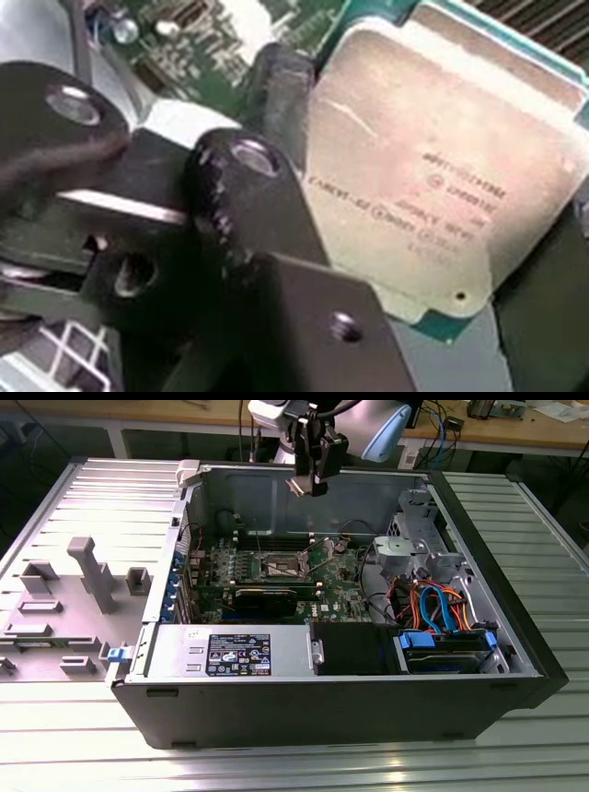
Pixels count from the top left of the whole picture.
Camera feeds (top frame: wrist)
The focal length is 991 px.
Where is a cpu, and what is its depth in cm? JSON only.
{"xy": [440, 196], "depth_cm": 14.8}
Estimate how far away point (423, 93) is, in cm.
13.9
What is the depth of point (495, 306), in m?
0.158
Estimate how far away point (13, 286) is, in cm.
10.1
